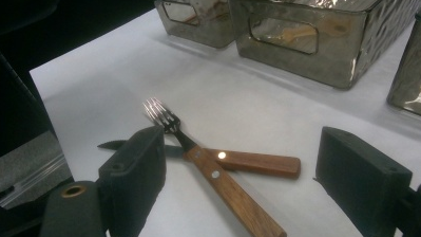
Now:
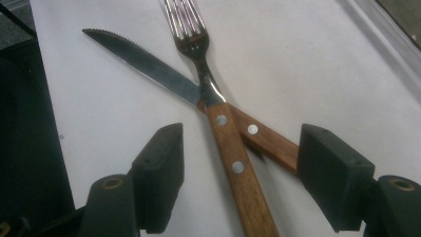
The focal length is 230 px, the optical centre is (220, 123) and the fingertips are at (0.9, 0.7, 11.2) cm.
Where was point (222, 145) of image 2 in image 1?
[202, 167]
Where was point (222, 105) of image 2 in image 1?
[195, 146]
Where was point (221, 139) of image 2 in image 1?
[200, 164]
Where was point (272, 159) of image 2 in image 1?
[246, 170]
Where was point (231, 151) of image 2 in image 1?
[208, 168]
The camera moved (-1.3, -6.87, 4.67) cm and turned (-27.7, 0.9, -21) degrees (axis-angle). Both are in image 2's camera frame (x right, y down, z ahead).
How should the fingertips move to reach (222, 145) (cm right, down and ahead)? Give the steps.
In image 1: (202, 167)
Lens distortion: small
With the camera's turn undone = (202, 167) rotated by (27.7, -0.9, 21) degrees = (204, 45)
Parallax in y = 45 - 145 = -100 px
Pixels from centre = 45 - 123 = -78 px
Depth = (focal length × move down - pixels from centre × move ahead) / parallax = (230 × (-6.87) - (-78) × 4.67) / (-100) = (-1580.1 - (-364.26)) / (-100) = -1215.84 / (-100) = 12.2 cm
Right of the camera = (x - centre x) × depth / focal length = (222 - 220) × 12.2 / 230 = 0.1 cm
Down from the camera = (y - centre y) × depth / focal length = (145 - 123) × 12.2 / 230 = 1.2 cm
Offset = (right, down, depth) - fingertips = (0.1, 1.2, 12.2) - (0.9, 0.7, 11.2) = (-0.8, 0.5, 1.0) cm
If I closed now, would that point be between the fingertips? maybe
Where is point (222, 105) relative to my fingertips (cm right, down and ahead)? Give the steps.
In image 1: (195, 146)
Lens distortion: small
With the camera's turn undone = (195, 146) rotated by (27.7, -0.9, 21) degrees = (204, 20)
Parallax in y = 20 - 105 = -85 px
Pixels from centre = 20 - 123 = -103 px
Depth = (focal length × move down - pixels from centre × move ahead) / parallax = (230 × (-6.87) - (-103) × 4.67) / (-85) = (-1580.1 - (-481.01)) / (-85) = -1099.09 / (-85) = 12.9 cm
Right of the camera = (x - centre x) × depth / focal length = (222 - 220) × 12.9 / 230 = 0.1 cm
Down from the camera = (y - centre y) × depth / focal length = (105 - 123) × 12.9 / 230 = -1.0 cm
Offset = (right, down, depth) - fingertips = (0.1, -1.0, 12.9) - (0.9, 0.7, 11.2) = (-0.8, -1.7, 1.7) cm
If I closed now, would that point be between the fingertips? no
